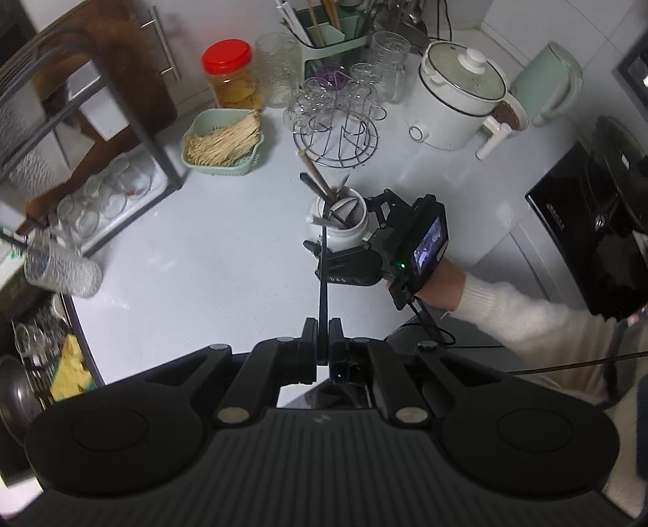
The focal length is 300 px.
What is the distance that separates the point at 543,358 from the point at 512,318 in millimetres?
77

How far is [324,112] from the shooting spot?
52.7cm

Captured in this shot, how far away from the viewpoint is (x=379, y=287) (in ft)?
1.67

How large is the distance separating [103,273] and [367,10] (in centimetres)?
76.6

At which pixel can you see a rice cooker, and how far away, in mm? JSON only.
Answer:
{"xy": [462, 97], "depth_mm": 440}

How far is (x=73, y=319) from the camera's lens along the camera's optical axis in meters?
0.44

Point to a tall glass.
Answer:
[61, 267]

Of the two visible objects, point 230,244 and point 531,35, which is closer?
point 230,244

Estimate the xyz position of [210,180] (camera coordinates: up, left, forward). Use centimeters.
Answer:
(14.1, 21.5, 54.2)

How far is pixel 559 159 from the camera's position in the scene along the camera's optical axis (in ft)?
2.13

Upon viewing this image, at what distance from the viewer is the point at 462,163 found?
0.60 meters

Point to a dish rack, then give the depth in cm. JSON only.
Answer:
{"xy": [136, 123], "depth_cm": 34.1}

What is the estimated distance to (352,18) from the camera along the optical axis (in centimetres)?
50.3

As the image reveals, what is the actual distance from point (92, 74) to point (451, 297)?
544 mm

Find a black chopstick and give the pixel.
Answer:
(324, 279)

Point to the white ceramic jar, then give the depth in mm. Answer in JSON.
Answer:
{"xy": [339, 230], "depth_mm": 408}

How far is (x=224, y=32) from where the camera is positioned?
443mm

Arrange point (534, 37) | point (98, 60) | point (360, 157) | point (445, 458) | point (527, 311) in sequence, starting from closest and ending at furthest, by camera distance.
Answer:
point (445, 458)
point (98, 60)
point (527, 311)
point (360, 157)
point (534, 37)

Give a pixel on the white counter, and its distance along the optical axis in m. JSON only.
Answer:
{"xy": [203, 259], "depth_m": 0.499}

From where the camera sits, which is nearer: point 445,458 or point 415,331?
point 445,458

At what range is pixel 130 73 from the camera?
1.155ft

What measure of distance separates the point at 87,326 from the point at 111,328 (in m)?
0.07

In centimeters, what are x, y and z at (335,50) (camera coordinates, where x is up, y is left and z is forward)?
(40.1, -2.2, 49.9)
